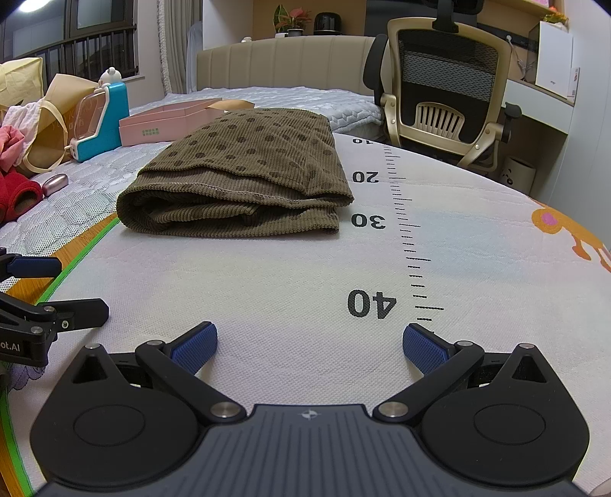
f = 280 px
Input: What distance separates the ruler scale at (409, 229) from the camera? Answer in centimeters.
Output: 23.8 cm
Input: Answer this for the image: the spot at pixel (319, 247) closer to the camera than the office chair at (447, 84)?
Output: yes
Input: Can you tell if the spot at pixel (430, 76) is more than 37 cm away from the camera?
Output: yes
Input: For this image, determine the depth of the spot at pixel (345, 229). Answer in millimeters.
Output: 236 mm
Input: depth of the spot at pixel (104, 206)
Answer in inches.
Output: 11.6 in
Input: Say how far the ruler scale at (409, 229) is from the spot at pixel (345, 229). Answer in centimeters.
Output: 5.7 cm
